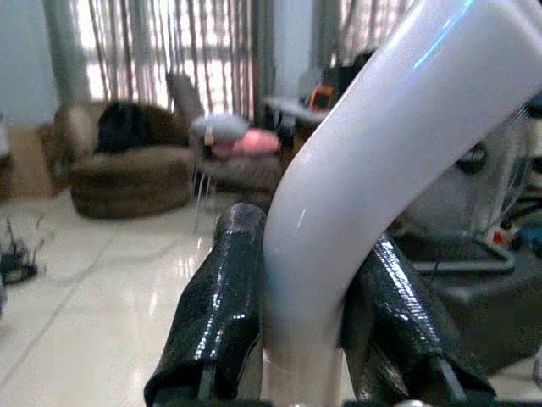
From the lens, the surface at column 479, row 233 is about 0.989 m away.
The distance between the lens and the surface at column 350, row 233 is 0.063 m.
The surface at column 485, row 270 has a depth from the camera of 0.890 m.
The range from the camera to the surface at column 288, row 275 is 0.069 m.
